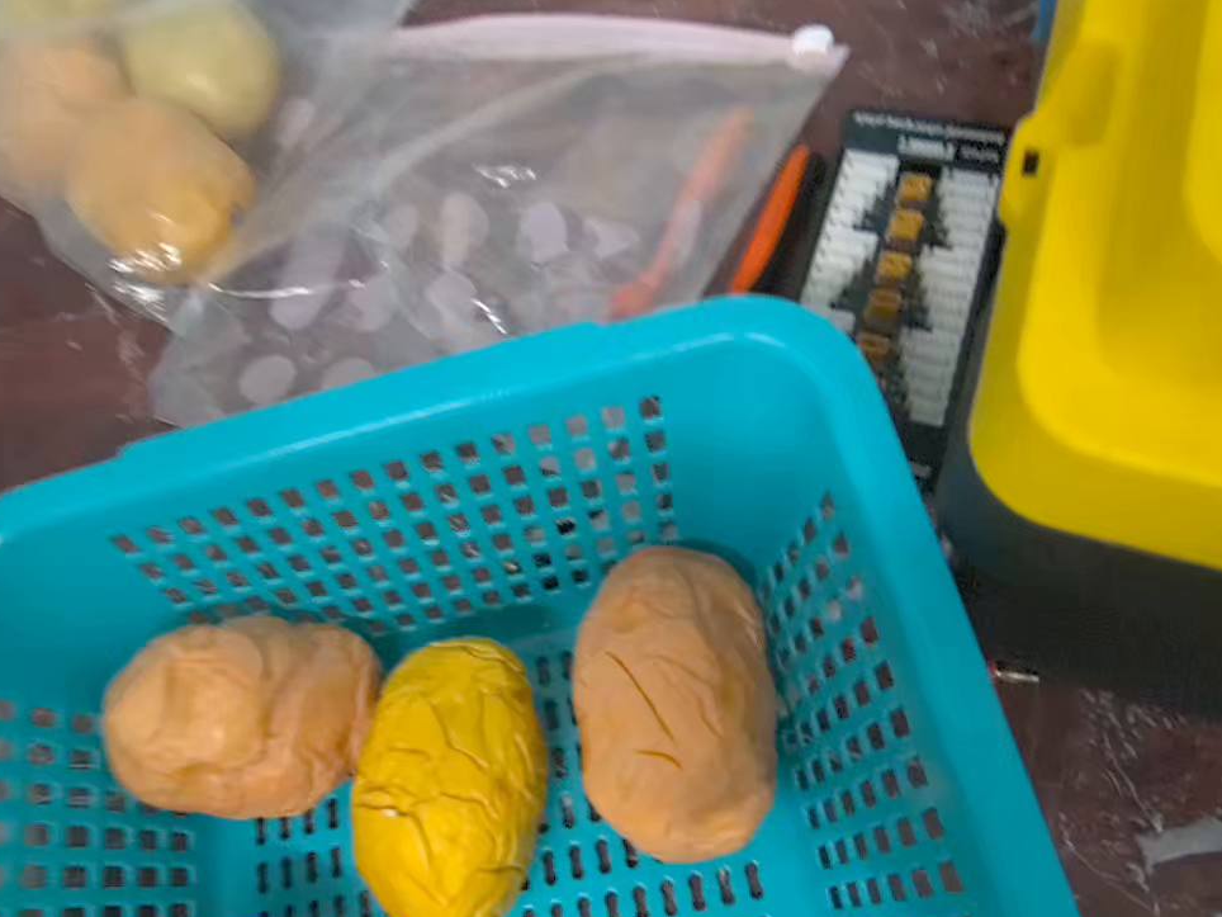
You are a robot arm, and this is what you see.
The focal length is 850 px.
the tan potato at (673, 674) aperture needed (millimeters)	59
